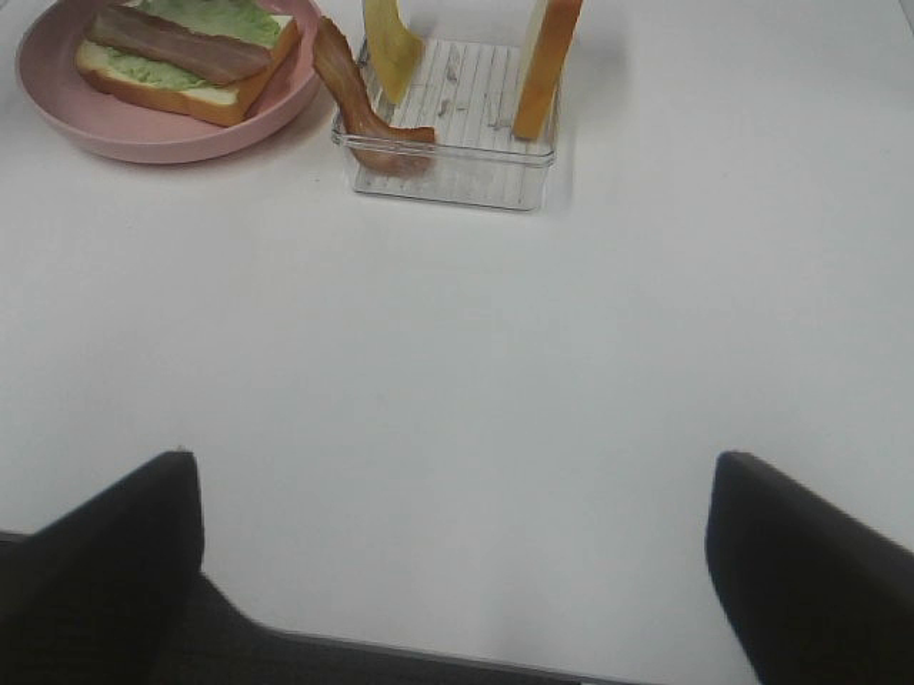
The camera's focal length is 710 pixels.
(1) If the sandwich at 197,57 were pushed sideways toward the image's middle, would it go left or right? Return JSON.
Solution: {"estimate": "right"}
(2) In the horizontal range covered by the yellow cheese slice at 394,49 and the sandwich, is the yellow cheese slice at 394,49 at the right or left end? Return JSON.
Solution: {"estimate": "right"}
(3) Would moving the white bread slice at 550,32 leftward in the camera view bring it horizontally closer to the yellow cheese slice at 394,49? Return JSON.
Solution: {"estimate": "yes"}
